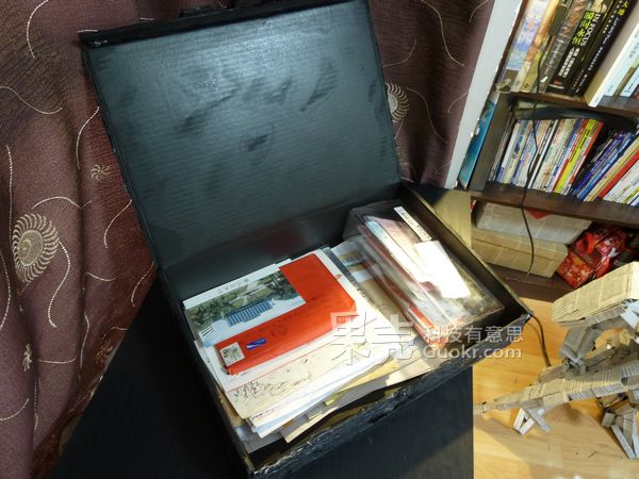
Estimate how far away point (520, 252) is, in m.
1.751
